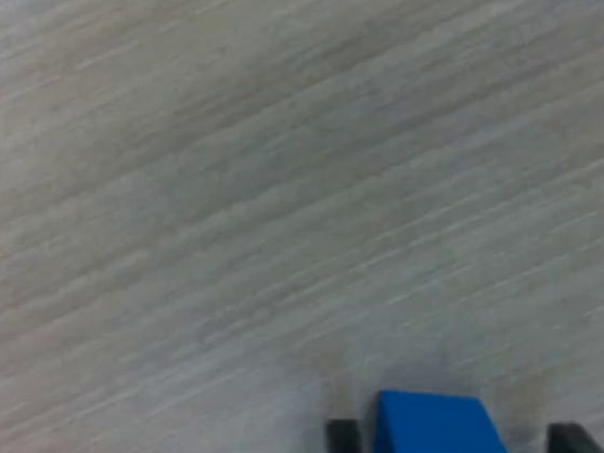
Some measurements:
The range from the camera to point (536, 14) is 14.2 centimetres.
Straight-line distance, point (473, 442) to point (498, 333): 2.8 centimetres.
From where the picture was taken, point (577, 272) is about 15.7 centimetres away.
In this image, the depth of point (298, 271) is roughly 15.7 centimetres.
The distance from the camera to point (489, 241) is 15.5 centimetres.
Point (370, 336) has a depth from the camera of 16.1 centimetres.
